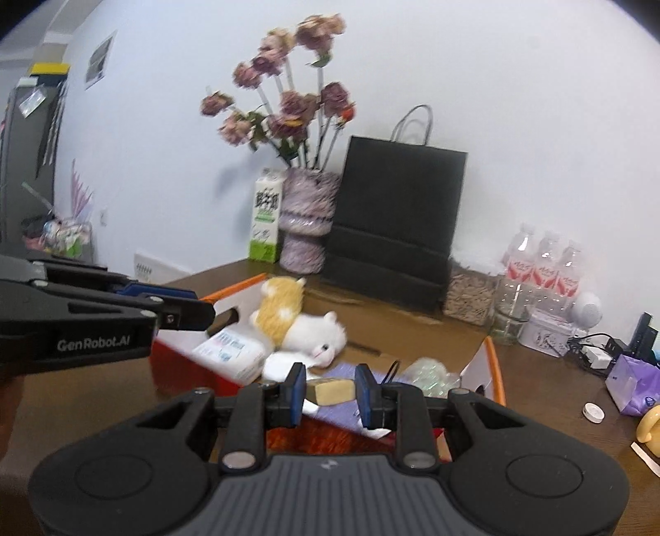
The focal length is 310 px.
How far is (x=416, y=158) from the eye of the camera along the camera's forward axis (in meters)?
0.535

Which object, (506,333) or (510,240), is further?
(510,240)

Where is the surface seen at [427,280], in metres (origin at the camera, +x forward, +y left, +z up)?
(0.585, -0.190, 0.035)

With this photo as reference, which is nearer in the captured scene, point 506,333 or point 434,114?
point 506,333

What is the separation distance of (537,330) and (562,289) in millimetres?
126

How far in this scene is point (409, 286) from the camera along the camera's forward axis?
602 millimetres

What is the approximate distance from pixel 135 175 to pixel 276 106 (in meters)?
0.783

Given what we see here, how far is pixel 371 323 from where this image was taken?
0.412 m

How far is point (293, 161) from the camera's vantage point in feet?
2.163

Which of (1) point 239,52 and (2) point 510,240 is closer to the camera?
(2) point 510,240

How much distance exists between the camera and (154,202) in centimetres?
104.3

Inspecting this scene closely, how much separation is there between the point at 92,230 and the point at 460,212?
184.3 centimetres

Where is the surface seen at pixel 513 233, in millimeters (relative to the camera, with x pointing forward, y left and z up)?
(582, -403, 143)

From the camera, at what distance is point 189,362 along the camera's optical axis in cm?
23.3

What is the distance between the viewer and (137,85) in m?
0.927

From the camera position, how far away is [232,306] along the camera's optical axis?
0.379 metres

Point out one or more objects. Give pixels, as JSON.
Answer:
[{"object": "pale yellow block", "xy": [333, 391]}]

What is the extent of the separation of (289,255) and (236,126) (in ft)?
1.063
